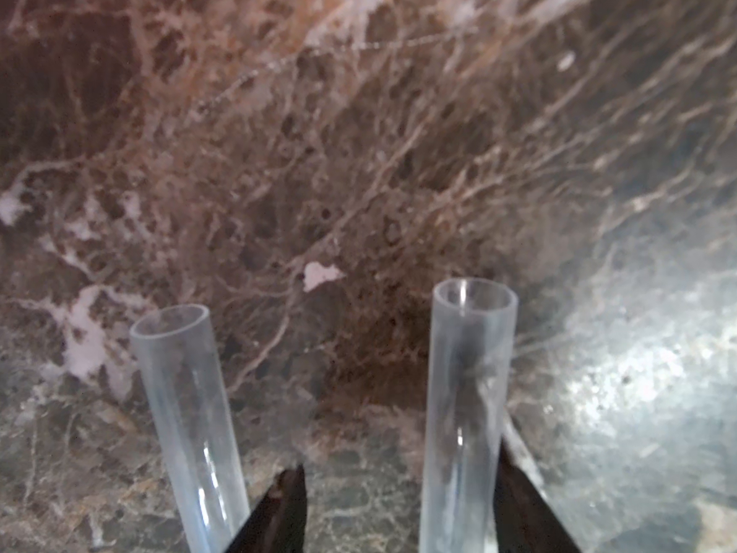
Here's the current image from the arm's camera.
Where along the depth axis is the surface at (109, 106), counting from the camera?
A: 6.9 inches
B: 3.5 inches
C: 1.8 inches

B

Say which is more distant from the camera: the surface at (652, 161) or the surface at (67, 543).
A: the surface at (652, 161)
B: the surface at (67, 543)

B

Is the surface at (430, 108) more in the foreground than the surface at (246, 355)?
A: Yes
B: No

A

